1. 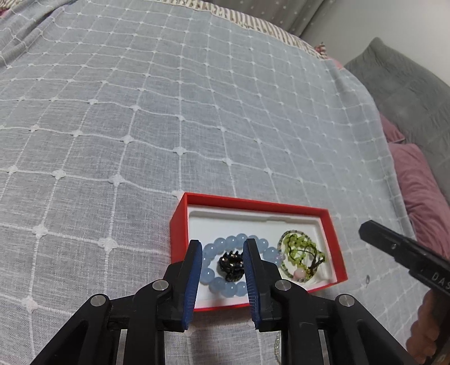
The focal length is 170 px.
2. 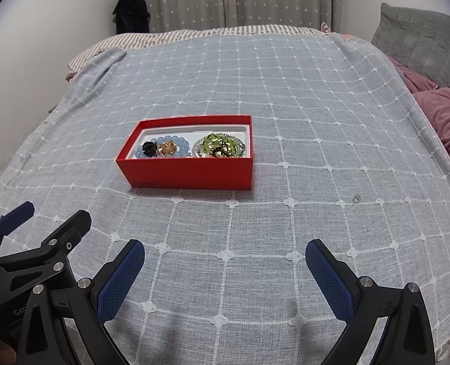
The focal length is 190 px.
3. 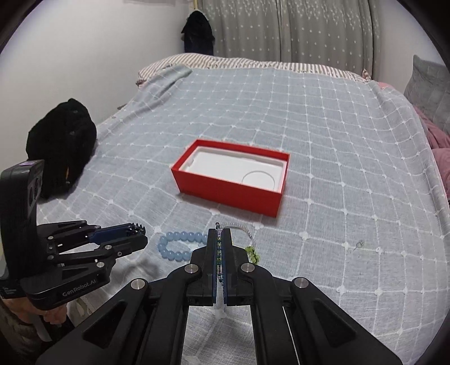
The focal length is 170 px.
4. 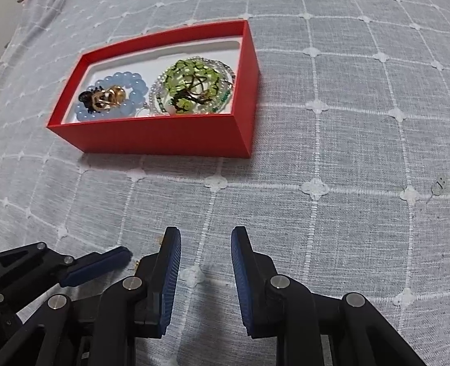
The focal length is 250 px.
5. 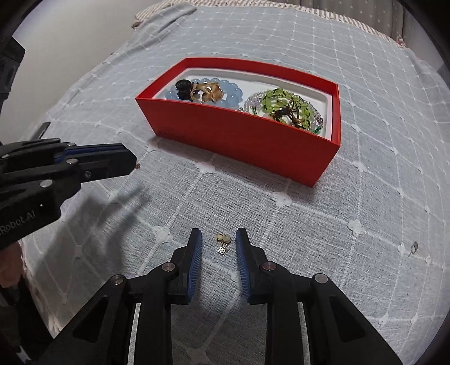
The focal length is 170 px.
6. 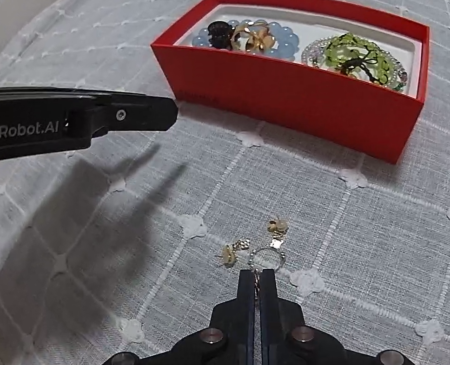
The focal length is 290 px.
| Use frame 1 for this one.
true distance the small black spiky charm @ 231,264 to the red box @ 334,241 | 14 cm |
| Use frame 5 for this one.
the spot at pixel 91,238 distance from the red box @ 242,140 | 17 cm |
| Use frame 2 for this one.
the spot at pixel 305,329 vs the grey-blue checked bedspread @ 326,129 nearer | the spot at pixel 305,329 |
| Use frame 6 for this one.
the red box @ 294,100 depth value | 17 cm |
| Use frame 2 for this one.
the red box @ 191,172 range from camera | 24 cm |
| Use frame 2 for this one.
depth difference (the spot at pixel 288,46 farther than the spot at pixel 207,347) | 48 cm |
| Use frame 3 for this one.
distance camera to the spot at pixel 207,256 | 9 cm |
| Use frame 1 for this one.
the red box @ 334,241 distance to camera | 21 cm |
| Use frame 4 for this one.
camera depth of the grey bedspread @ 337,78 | 19 cm |
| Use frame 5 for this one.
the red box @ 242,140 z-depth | 13 cm |
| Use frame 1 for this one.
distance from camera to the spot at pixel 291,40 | 65 cm |
